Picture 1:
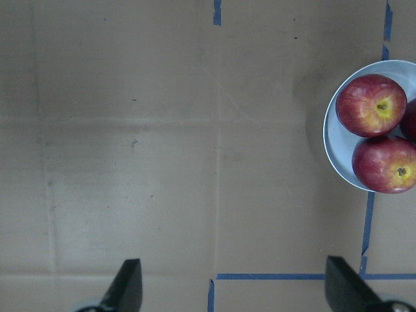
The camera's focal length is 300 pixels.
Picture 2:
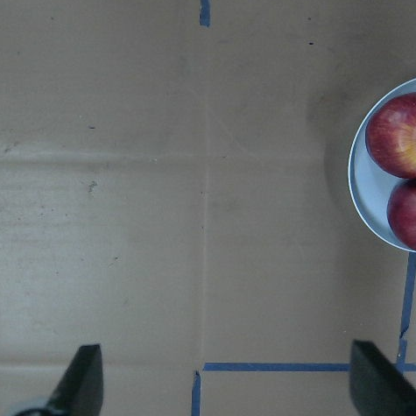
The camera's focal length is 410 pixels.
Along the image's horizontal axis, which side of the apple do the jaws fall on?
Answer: Left
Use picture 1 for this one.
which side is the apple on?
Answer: Right
